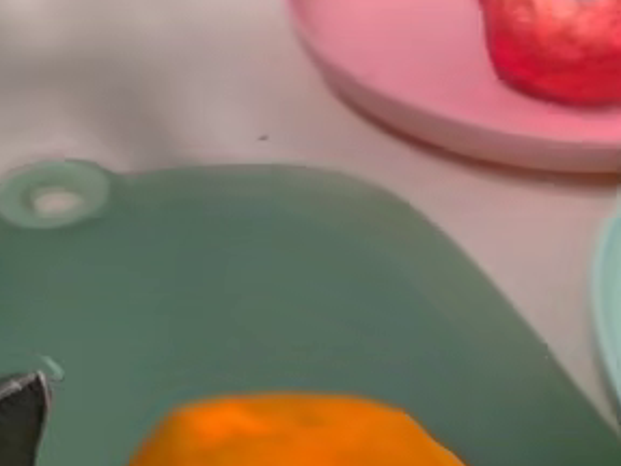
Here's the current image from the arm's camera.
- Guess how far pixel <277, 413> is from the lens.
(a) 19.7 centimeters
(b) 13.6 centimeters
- (b)
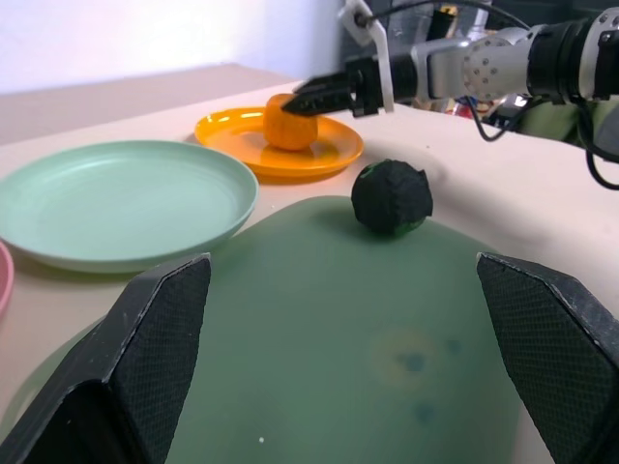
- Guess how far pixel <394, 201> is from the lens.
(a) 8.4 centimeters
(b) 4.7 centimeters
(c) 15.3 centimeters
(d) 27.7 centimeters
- (d)
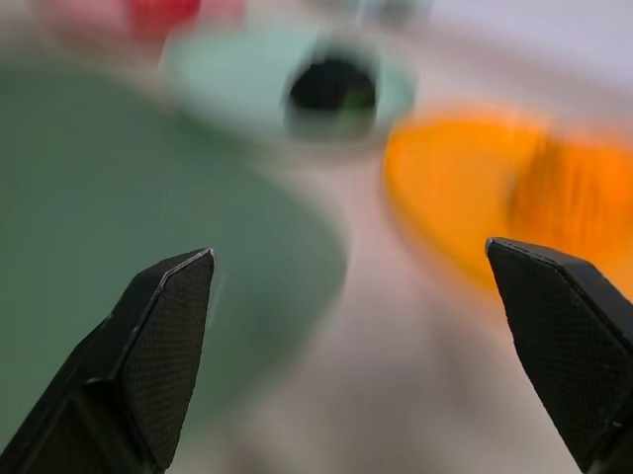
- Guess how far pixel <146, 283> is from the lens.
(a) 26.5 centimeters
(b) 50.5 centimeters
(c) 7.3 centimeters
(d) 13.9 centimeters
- (c)
